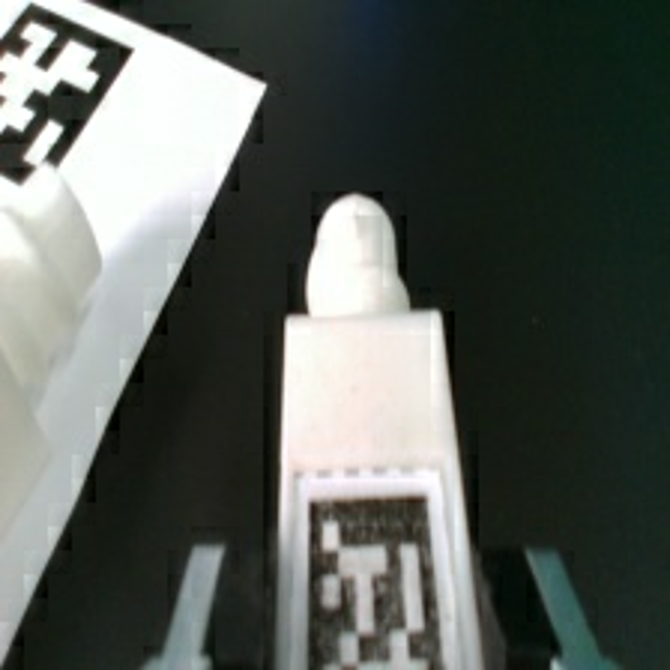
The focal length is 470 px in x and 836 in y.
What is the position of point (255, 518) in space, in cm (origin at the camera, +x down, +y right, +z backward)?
(2.4, -1.9, -10.8)

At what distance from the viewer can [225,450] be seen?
4.48 inches

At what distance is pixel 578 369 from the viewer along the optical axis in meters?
0.126

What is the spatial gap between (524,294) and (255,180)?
3.26 inches

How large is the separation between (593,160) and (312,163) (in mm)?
93

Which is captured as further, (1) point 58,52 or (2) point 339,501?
(1) point 58,52

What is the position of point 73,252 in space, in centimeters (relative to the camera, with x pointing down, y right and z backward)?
(-1.0, -6.2, -11.0)

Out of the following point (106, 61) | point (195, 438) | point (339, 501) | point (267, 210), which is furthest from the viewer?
point (106, 61)

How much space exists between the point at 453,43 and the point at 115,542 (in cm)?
14.8

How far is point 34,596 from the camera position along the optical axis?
0.099 meters

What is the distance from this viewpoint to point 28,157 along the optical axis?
0.148 m

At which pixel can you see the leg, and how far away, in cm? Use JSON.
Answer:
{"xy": [366, 420], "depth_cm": 7.8}

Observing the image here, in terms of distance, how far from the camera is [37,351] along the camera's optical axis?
0.104 meters

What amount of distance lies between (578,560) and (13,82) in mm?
190

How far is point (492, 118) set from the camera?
163 mm

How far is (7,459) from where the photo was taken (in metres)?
0.099

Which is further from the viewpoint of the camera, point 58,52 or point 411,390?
point 58,52

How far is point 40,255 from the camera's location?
103 millimetres
